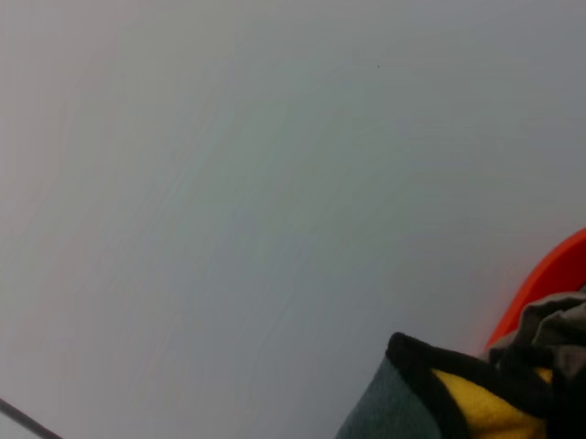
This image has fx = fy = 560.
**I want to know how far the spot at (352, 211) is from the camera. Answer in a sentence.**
The picture puts the spot at (352, 211) at a depth of 30.6cm.

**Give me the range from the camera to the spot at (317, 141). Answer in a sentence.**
In camera coordinates, the spot at (317, 141) has a depth of 30.8cm.

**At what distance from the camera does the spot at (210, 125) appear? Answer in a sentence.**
Measured from the camera, the spot at (210, 125) is 29.5cm away.

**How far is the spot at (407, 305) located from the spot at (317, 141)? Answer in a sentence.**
As the crow flies, the spot at (407, 305) to the spot at (317, 141) is 10.3cm.

